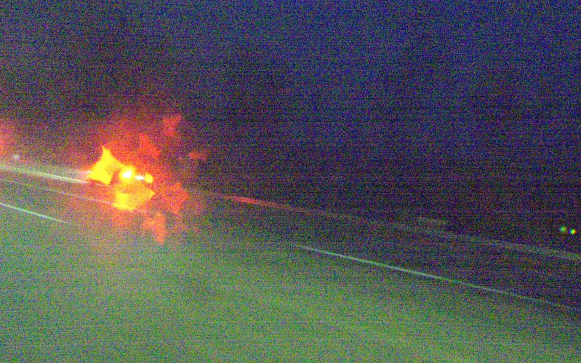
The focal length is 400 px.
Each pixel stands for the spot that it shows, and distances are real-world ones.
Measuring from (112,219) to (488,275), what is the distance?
9.92 m

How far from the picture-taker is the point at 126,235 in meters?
8.54

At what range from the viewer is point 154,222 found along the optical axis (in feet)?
36.4

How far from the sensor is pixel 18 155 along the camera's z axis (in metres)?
51.3

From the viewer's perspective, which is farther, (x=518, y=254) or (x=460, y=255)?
(x=518, y=254)

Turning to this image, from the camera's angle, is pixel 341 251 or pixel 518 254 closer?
pixel 341 251

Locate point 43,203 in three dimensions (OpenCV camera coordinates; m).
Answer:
(-7.48, 0.65, 12.37)

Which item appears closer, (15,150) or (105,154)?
(105,154)

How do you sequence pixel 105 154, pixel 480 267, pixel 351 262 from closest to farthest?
pixel 351 262
pixel 480 267
pixel 105 154

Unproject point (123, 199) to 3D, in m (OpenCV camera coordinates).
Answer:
(-6.11, 0.66, 14.82)

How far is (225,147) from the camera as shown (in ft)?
129

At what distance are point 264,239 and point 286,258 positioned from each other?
207cm

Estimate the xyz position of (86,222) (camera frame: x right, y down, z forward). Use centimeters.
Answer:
(-486, 94, 970)

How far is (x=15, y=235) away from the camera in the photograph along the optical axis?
278 inches

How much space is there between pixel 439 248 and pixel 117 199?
48.9ft

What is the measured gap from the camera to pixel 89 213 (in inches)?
435

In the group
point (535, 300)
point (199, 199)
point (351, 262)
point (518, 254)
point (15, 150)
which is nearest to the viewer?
point (535, 300)

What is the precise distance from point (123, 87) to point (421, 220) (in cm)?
3592

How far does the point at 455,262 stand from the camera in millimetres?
12257

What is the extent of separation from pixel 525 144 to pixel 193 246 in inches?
1941

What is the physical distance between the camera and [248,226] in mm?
14187

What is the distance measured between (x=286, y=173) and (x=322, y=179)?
3.60 meters

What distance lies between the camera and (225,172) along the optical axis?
39.6 metres
